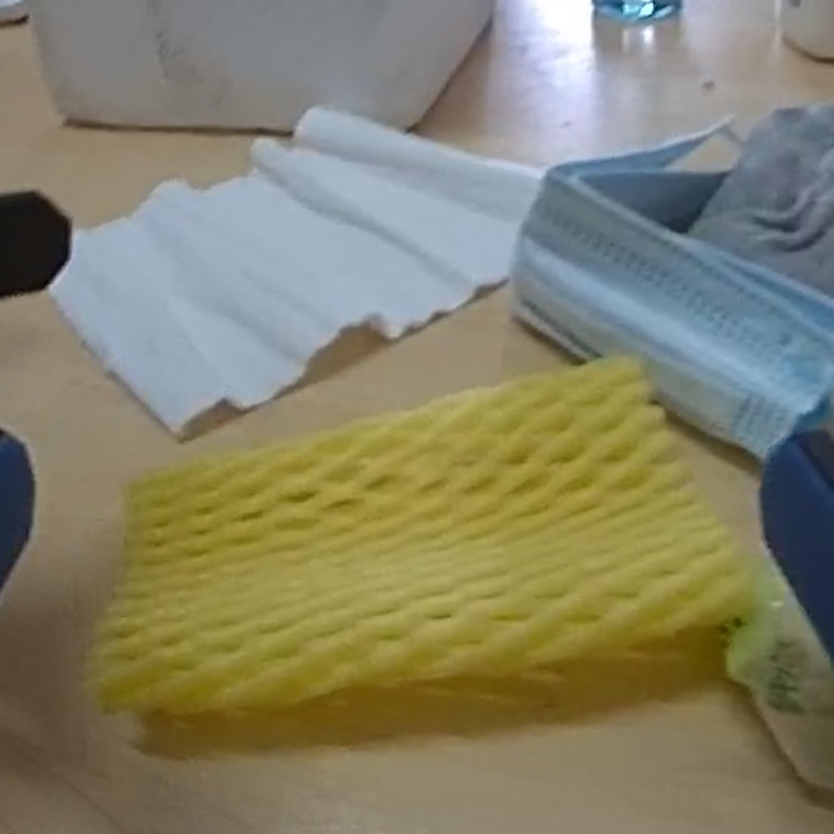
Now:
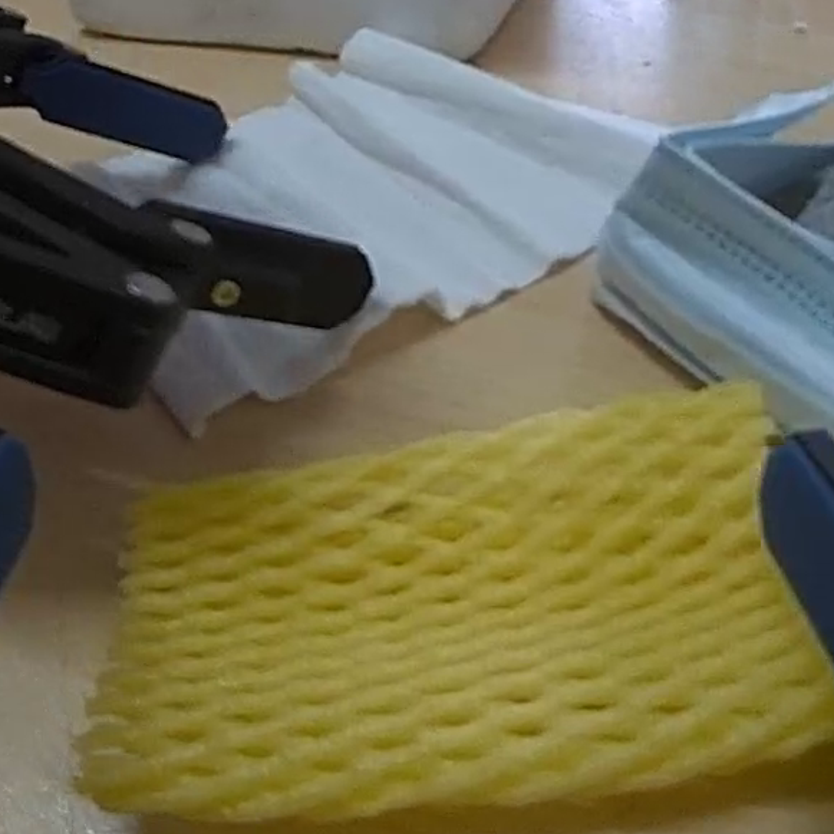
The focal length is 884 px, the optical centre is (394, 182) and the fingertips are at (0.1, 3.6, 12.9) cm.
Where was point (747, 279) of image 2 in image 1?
[630, 280]
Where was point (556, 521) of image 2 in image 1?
[469, 471]
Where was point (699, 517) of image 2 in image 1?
[586, 461]
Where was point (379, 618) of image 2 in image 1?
[328, 552]
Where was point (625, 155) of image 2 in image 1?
[541, 198]
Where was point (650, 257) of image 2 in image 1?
[549, 270]
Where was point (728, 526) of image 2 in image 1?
[611, 467]
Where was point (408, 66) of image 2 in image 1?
[355, 137]
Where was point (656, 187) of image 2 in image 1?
[549, 211]
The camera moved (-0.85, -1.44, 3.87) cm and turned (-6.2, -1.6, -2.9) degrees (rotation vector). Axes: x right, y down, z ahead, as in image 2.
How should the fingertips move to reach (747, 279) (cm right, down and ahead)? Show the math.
Match in image 1: (630, 280)
Lens distortion: too large to triangulate
Depth by eye ≈ 15.9 cm
Right of the camera ≈ 6.8 cm
Down from the camera ≈ 1.8 cm
Offset = (right, down, depth) - fingertips = (6.8, 1.8, 15.9) - (0.1, 3.6, 12.9) = (6.7, -1.8, 3.0) cm
Would closing now pinch that exact spot? no
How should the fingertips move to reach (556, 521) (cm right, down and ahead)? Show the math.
Match in image 1: (469, 471)
Lens distortion: large, but it mostly cancels out here
Corrected for the turn = (469, 471) rotated by (6.2, 1.6, 2.9) degrees = (479, 373)
Shift in y = 373 - 521 = -148 px
Pixels from centre = 373 - 182 = 191 px
Depth = (focal length × move down - pixels from centre × move ahead) / shift = (884 × (-1.44) - 191 × 3.87) / (-148) = (-1272.96 - 739.17) / (-148) = -2012.13 / (-148) = 13.6 cm
Right of the camera ≈ 2.7 cm
Down from the camera ≈ 5.6 cm
Offset = (right, down, depth) - fingertips = (2.7, 5.6, 13.6) - (0.1, 3.6, 12.9) = (2.6, 2.0, 0.7) cm
Would closing now pinch that exact spot? no
